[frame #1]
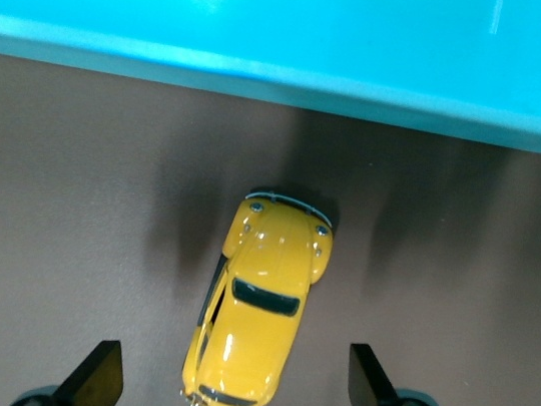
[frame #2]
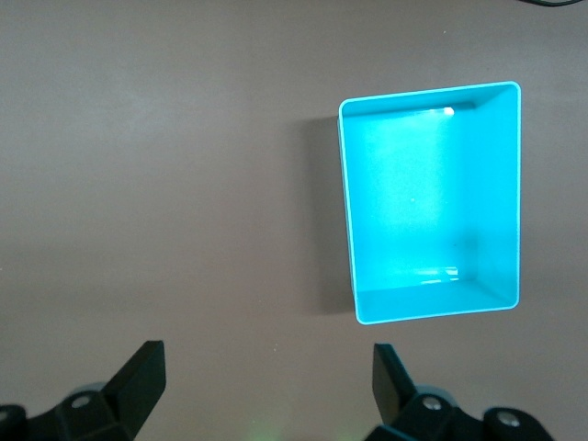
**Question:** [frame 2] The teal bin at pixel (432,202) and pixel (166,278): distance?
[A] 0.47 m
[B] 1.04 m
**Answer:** A

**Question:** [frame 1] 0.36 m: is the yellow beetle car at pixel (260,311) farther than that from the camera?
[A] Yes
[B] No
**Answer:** B

